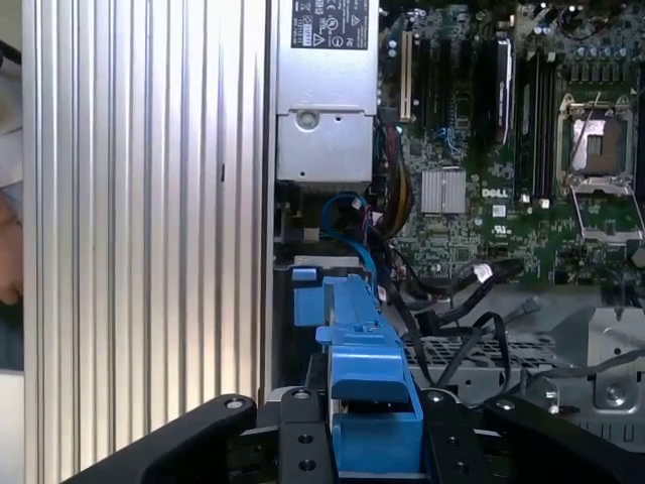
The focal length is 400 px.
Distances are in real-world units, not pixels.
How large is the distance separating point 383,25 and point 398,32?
0.017 meters

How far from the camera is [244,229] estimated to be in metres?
0.434

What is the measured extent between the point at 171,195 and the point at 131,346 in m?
0.175

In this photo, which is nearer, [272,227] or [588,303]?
[272,227]

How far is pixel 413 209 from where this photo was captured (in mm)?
405

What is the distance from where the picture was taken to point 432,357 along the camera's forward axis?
36.1cm

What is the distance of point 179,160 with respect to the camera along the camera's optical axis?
43.1 centimetres

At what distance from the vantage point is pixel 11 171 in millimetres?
574

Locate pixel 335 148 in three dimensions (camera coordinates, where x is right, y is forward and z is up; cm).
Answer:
(0.8, 26.2, 6.4)

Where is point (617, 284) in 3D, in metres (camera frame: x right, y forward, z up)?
(0.302, 0.405, -0.039)

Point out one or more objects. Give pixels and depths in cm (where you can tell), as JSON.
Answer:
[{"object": "blue wire", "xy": [366, 258]}, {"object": "blue carrier", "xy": [368, 394], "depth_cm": 10.3}]

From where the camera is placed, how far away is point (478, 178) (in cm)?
40.1

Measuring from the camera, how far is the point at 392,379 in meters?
0.103

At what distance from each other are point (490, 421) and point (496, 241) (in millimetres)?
329

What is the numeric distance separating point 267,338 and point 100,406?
0.998 feet

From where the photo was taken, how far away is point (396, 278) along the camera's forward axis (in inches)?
15.96

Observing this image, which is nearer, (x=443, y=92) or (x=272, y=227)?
(x=272, y=227)

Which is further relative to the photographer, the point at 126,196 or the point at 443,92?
the point at 126,196
